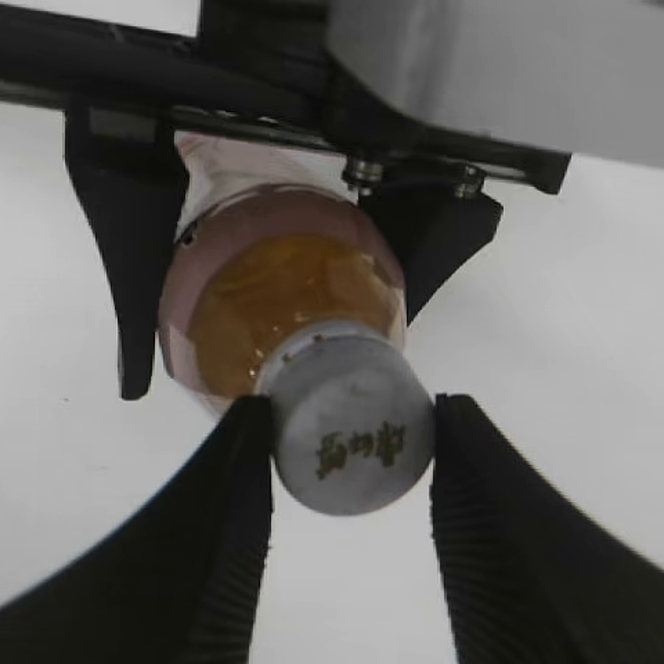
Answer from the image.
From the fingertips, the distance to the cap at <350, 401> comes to 1.4 cm.
